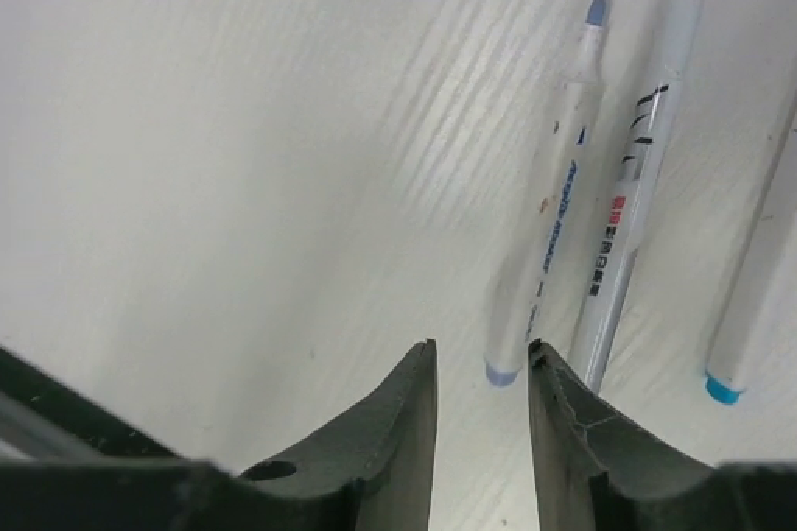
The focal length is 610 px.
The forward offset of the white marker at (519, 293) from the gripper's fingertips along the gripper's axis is 28 millimetres.
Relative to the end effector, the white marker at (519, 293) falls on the right.
